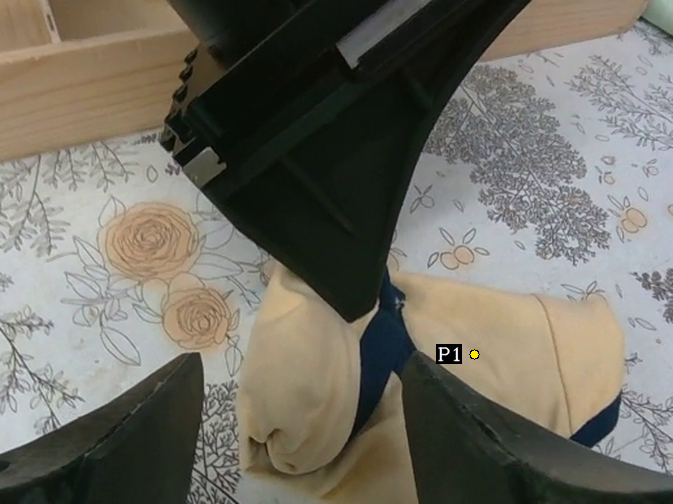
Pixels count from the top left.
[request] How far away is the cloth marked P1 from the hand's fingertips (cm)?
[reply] 8.5 cm
